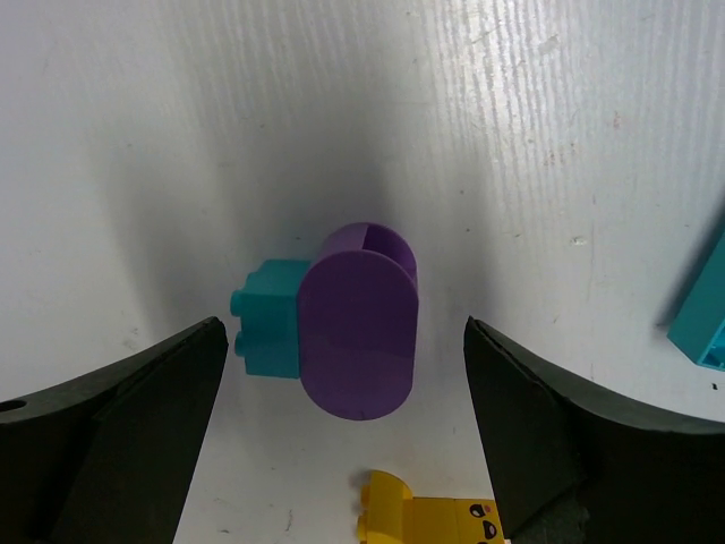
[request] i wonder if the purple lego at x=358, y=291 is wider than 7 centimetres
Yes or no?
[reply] no
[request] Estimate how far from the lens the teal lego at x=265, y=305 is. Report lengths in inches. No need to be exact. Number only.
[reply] 6
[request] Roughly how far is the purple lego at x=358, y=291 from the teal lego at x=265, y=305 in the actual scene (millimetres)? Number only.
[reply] 31
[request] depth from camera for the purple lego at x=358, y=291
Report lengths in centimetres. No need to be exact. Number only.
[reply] 14
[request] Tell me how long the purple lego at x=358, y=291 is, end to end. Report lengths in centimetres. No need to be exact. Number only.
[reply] 7
